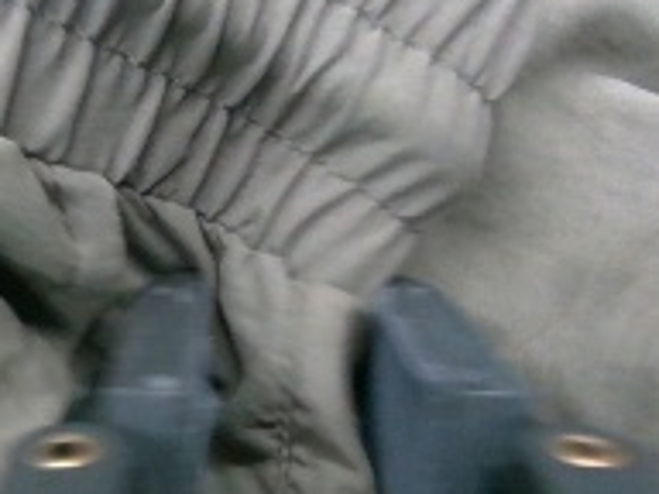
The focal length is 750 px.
Q: Guess how far the surface at (283, 183) is from the lens. Tell me briefly.
A: Roughly 116 mm from the viewpoint.
Q: From where the camera is, is the surface at (42, 475) the more distant one compared to the surface at (262, 190)? Write 1 for yes and 0 for no.
A: 0
Q: Next: the surface at (574, 488) or the surface at (25, 118), which is closer to the camera? Answer in a sentence.
A: The surface at (574, 488) is nearer.
Q: The surface at (344, 190) is how far from the camera? Answer in a sentence.
A: The depth is 118 mm.
Q: Say the depth of the surface at (588, 481). Tell me briefly.
A: 68 mm.
